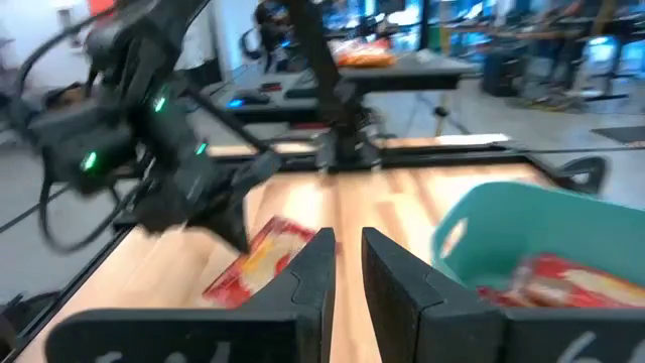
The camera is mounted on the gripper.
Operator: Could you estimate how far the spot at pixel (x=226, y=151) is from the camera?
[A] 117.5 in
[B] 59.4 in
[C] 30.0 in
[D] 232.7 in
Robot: C
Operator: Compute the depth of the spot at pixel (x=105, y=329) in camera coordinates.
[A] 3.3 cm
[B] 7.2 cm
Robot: A
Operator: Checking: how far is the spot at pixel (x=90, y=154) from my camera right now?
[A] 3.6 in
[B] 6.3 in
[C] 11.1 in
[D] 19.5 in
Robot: C
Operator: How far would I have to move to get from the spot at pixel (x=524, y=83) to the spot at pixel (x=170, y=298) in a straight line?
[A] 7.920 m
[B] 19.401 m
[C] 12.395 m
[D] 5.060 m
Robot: D
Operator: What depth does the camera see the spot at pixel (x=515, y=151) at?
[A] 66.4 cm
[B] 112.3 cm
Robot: A
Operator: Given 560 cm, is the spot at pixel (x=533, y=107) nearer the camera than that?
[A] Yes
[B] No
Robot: A
